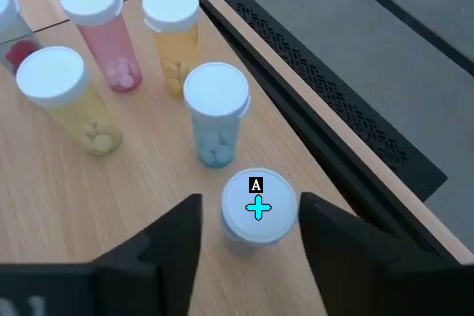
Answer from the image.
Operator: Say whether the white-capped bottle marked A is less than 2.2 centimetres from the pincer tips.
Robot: Yep.
